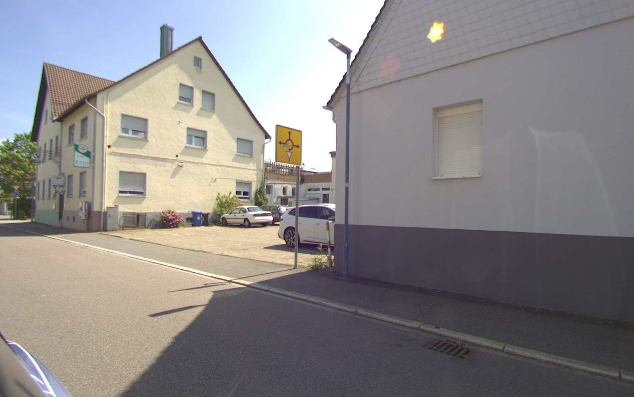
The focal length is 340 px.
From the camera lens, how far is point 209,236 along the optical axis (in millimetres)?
17663

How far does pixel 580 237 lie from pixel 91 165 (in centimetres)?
2331

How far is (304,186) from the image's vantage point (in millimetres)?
33343

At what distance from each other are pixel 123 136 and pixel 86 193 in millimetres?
4191

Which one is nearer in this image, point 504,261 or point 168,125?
point 504,261

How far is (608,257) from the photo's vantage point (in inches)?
184

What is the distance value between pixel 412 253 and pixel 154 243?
1194cm

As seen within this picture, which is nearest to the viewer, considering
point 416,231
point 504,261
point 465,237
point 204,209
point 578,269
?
point 578,269

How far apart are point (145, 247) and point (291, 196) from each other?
64.7 ft

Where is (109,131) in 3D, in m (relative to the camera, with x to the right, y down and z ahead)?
(-12.77, -3.99, 20.93)

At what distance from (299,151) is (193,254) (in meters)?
5.39

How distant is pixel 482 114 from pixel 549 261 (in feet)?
8.37

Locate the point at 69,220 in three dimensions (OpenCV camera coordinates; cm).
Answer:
(-1741, 152, 2379)

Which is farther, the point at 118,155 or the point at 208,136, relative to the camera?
the point at 208,136

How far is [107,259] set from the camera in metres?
10.1

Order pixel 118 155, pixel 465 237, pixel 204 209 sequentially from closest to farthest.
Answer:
pixel 465 237
pixel 118 155
pixel 204 209

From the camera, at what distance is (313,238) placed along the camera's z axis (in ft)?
39.0

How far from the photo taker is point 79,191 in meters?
22.7

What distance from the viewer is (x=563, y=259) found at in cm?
496

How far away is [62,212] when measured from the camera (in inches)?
1032

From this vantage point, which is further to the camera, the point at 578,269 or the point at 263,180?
the point at 263,180

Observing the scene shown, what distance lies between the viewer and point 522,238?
5319mm

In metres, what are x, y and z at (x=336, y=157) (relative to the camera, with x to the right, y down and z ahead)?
(0.45, -0.92, 7.89)
